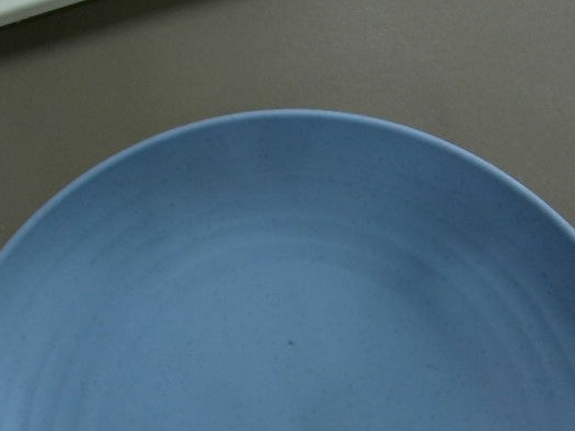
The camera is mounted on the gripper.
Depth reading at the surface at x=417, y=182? About 16.5 centimetres
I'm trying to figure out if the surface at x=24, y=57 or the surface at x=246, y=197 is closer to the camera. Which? The surface at x=246, y=197
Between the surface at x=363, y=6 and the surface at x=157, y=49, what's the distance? About 8.2 centimetres
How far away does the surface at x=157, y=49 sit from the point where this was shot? About 20.0 centimetres
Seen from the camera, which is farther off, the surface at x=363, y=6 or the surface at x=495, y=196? The surface at x=363, y=6
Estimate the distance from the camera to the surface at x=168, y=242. About 17.4 centimetres
